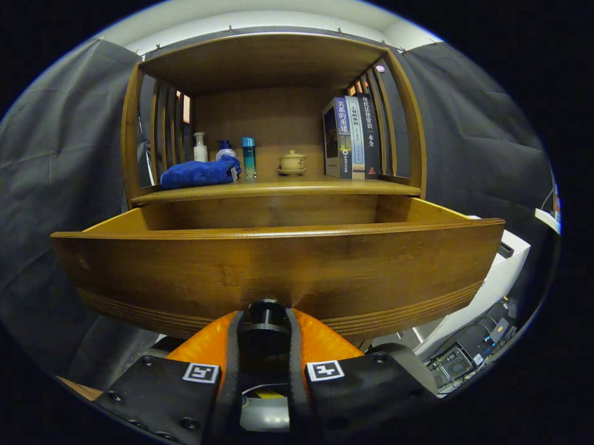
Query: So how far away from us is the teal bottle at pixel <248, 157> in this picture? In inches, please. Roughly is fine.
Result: 25 in.
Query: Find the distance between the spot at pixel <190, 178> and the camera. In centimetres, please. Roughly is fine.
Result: 43 cm.
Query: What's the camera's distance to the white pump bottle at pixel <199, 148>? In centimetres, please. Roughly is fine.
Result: 60 cm.
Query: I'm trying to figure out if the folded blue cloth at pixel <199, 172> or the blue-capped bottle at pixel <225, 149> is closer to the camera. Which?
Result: The folded blue cloth.
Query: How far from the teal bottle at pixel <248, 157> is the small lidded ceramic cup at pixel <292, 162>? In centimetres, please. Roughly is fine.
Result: 16 cm.
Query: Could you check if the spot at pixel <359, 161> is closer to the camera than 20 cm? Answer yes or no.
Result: No.
